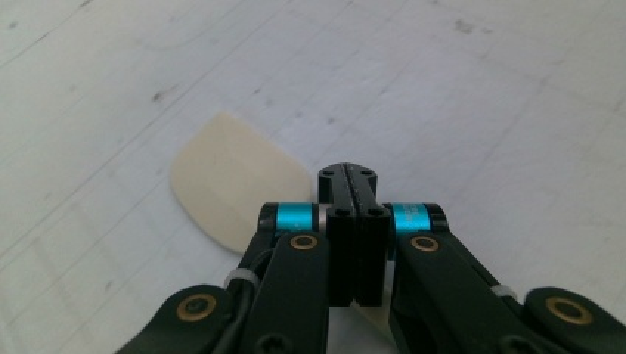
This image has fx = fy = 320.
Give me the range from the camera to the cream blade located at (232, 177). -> Around 13cm.
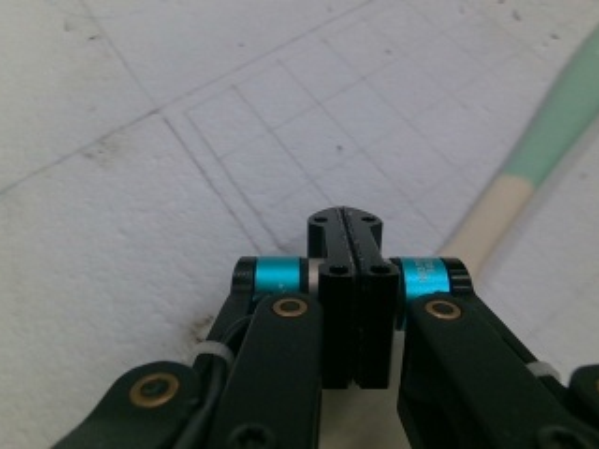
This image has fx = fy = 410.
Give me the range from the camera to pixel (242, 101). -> Around 14cm.
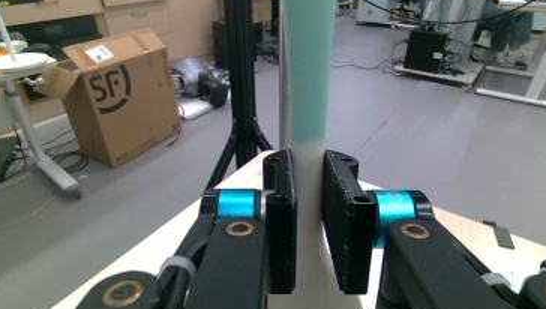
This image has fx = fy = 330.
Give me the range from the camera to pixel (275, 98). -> Around 267cm.
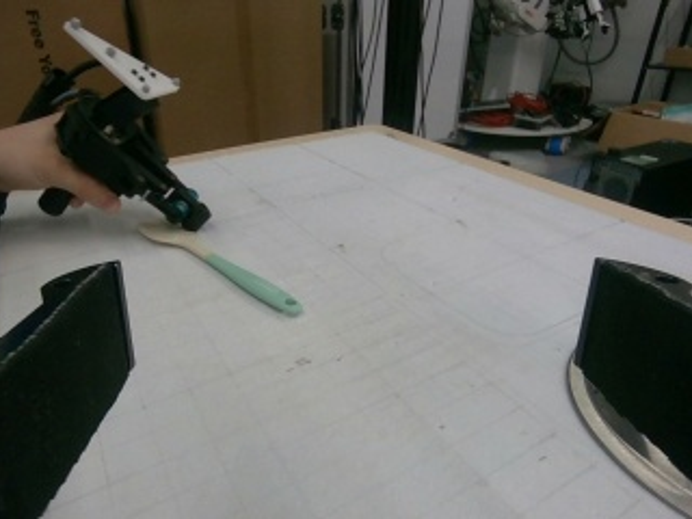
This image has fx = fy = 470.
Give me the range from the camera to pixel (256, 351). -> Around 27cm.
